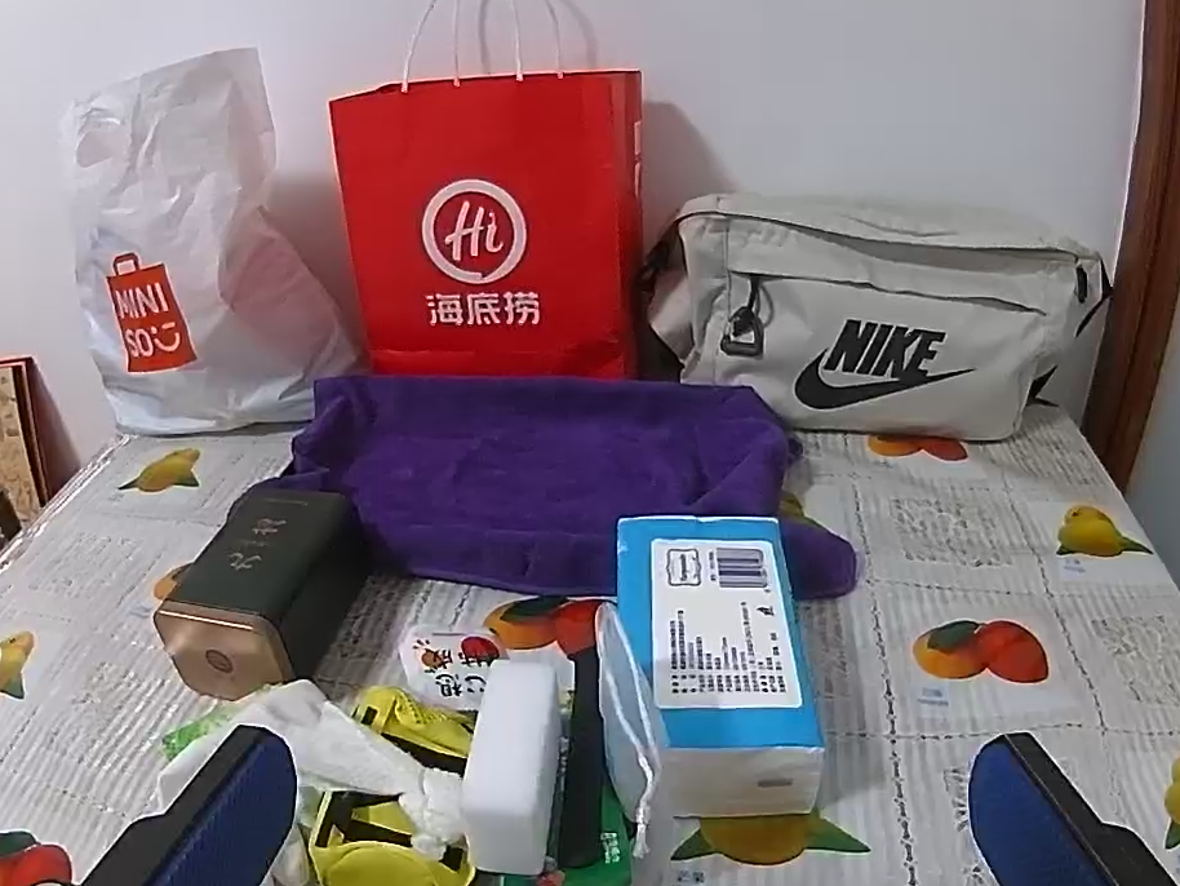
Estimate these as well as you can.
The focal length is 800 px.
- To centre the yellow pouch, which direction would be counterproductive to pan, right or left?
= right
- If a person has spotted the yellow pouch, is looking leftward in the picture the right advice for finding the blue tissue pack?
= no
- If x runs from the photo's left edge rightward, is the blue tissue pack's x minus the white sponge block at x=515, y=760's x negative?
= no
